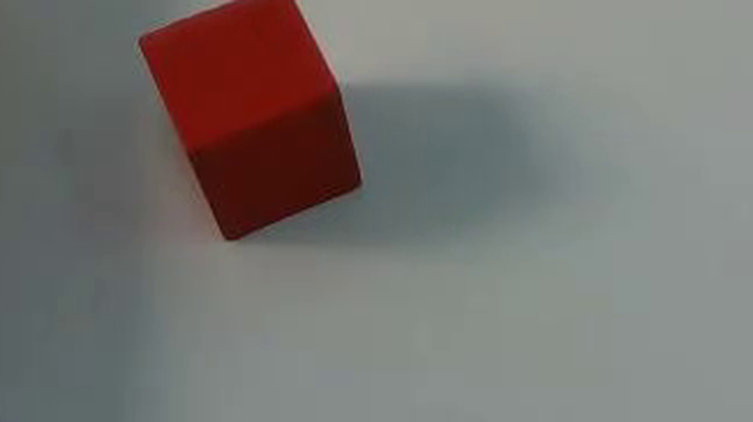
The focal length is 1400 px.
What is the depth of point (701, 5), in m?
0.481
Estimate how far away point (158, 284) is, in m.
0.448
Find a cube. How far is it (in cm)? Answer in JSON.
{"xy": [250, 91], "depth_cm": 41.6}
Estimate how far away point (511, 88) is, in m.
0.472
